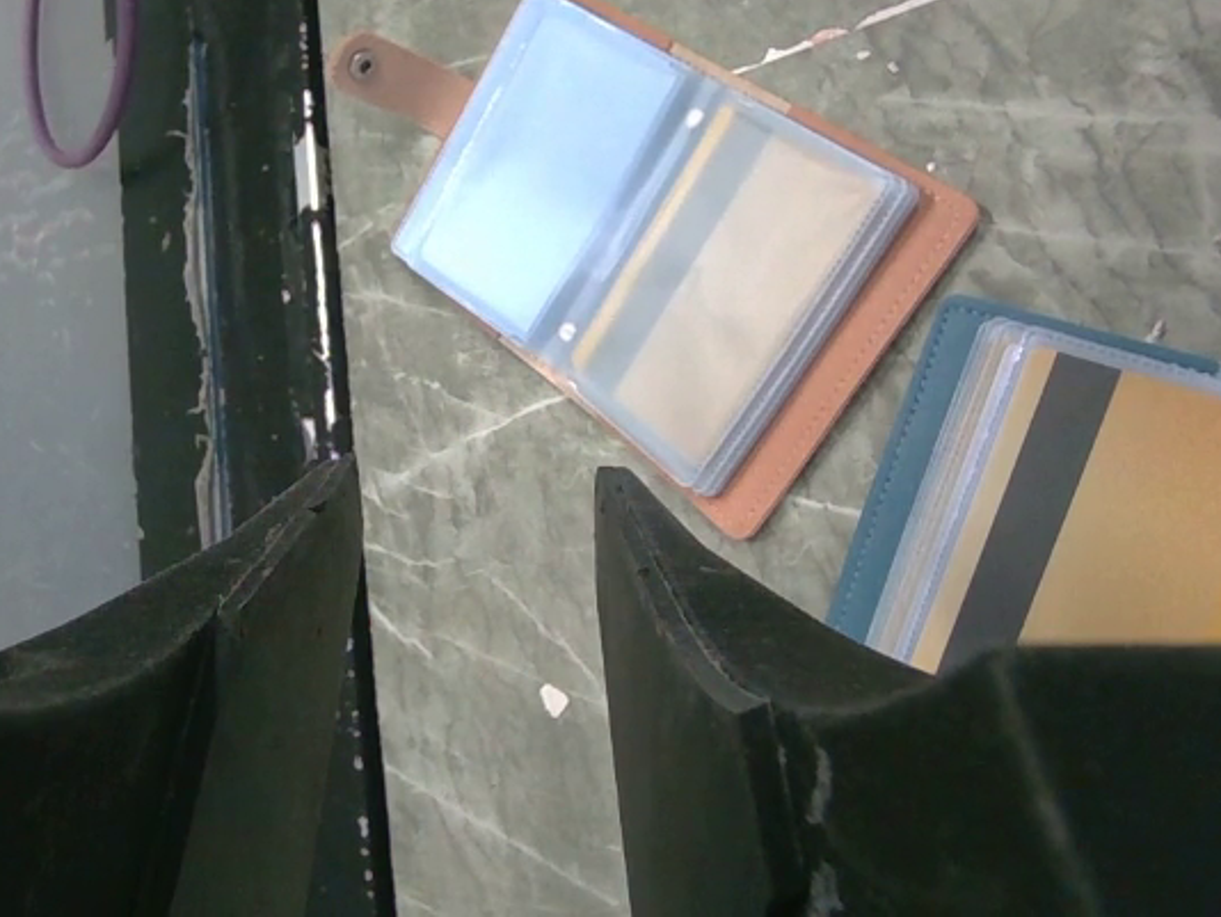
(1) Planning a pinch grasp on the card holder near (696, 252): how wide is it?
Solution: 10.0 cm
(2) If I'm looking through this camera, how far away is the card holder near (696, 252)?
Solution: 27.1 cm
